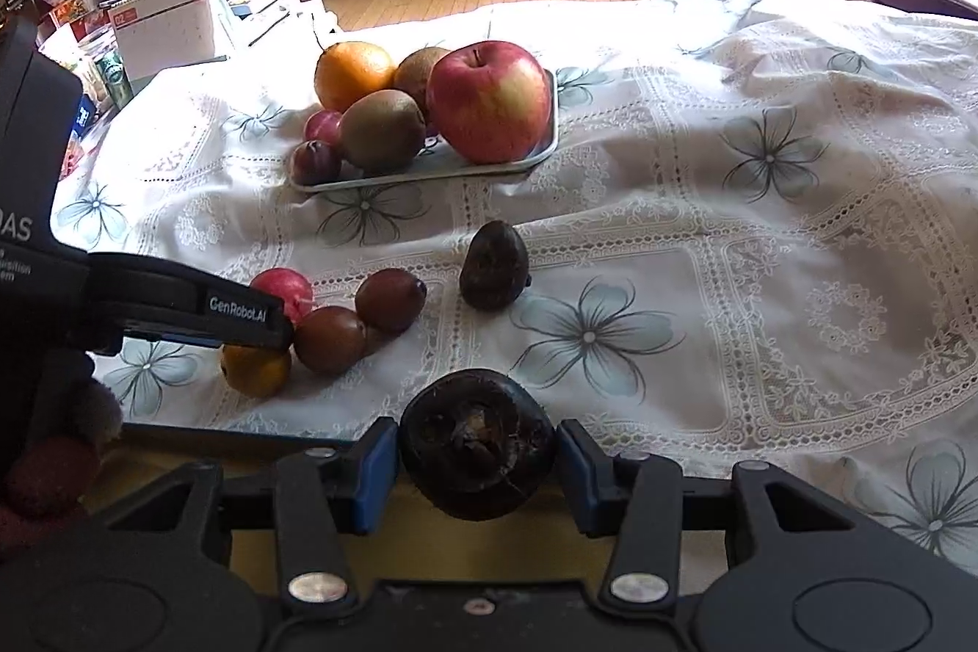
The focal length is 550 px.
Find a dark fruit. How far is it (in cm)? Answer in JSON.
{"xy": [473, 437], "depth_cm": 12.2}
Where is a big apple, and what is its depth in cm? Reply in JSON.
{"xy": [490, 95], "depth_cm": 29.1}
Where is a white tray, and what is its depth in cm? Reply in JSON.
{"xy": [437, 161], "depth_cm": 35.2}
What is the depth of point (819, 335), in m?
0.226
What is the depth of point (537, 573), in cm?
18.8
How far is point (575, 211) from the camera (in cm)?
31.7
